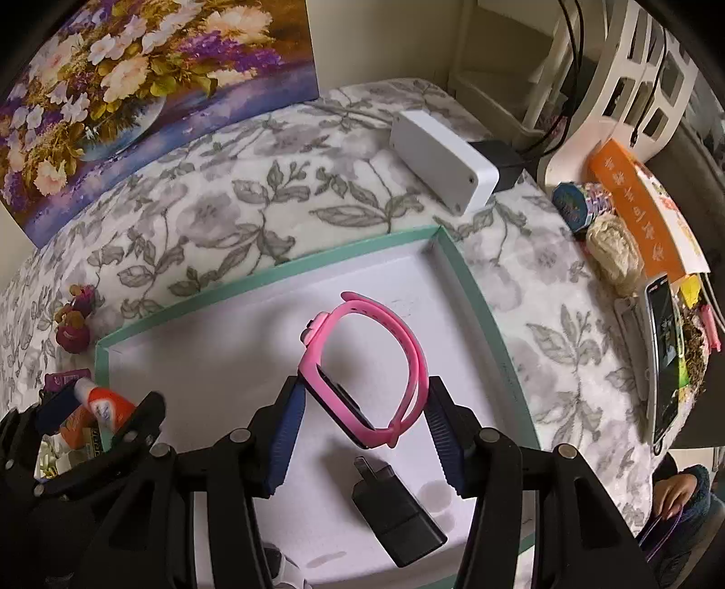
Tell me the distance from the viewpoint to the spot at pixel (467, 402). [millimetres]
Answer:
around 164mm
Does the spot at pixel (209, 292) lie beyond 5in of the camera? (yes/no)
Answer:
yes
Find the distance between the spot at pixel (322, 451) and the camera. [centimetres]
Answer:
around 15.5cm
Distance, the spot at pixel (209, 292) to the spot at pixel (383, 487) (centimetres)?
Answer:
around 15.6cm
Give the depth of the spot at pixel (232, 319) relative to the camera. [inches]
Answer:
around 7.2in
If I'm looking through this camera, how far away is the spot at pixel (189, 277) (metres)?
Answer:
around 0.199m
